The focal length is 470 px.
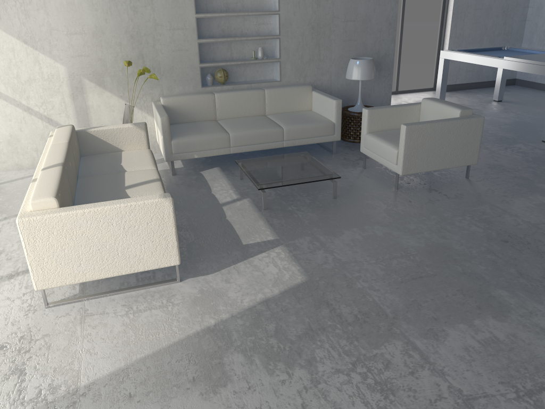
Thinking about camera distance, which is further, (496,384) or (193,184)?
(193,184)

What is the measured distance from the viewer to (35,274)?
256 centimetres

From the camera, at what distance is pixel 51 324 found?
2570 mm

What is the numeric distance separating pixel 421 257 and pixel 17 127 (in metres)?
4.13

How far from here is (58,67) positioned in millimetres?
4725

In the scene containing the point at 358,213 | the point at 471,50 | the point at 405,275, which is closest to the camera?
the point at 405,275

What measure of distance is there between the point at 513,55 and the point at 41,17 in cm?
577

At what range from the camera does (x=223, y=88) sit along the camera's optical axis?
5325mm

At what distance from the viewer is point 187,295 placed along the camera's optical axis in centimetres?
279

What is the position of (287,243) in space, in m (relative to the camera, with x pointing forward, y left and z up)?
(3.34, -0.11, -0.27)

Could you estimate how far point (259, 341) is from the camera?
2400 millimetres

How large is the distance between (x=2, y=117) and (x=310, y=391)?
4.26 m

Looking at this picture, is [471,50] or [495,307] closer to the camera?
[495,307]

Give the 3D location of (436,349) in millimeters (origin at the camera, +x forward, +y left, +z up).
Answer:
(2314, -805, -711)

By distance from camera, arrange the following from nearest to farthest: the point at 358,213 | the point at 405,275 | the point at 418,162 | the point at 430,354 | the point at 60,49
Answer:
the point at 430,354 < the point at 405,275 < the point at 358,213 < the point at 418,162 < the point at 60,49

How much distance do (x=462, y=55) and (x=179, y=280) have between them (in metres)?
5.32

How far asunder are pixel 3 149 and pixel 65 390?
3.57 m

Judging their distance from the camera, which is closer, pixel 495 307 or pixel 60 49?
pixel 495 307

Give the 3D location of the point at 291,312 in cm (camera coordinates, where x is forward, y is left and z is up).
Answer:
(261, -11, -60)

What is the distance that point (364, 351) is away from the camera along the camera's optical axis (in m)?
2.31

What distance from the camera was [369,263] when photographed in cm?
306

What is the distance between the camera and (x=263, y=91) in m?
5.25

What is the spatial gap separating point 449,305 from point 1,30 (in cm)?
456
